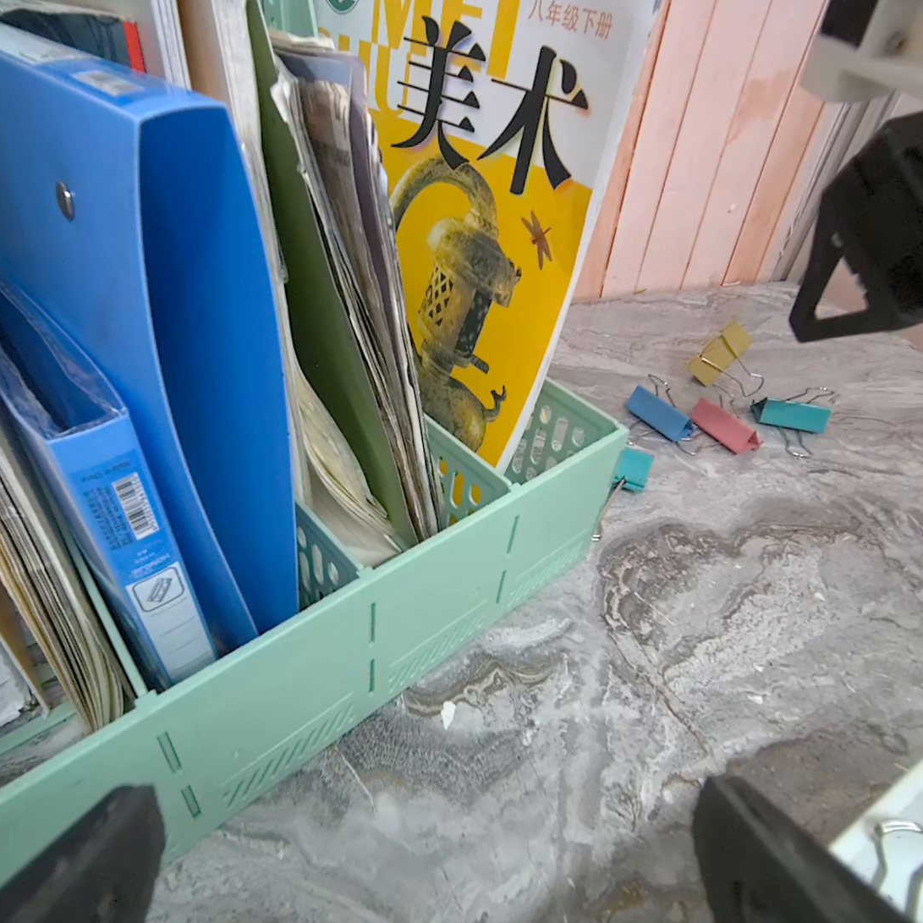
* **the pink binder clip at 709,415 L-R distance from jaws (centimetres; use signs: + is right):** 22.2
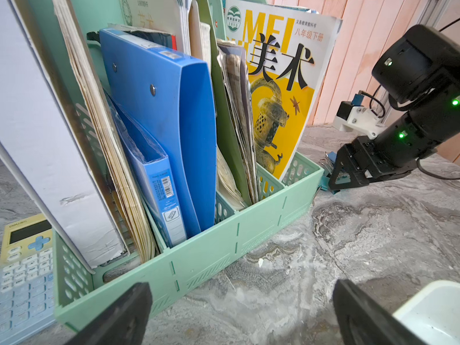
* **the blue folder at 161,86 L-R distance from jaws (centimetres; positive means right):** -5.6
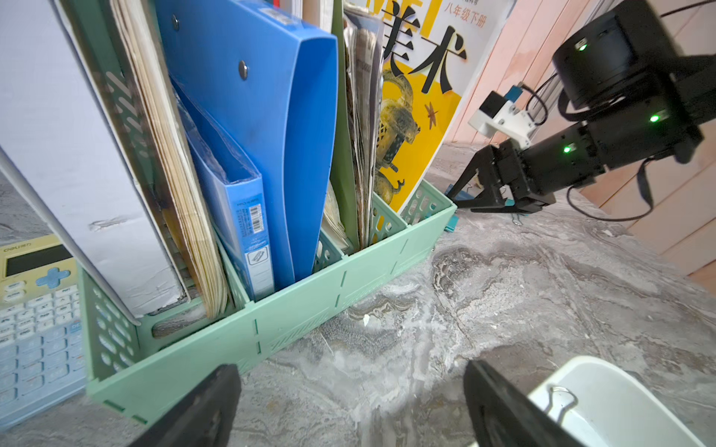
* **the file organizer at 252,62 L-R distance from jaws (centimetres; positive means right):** -4.6
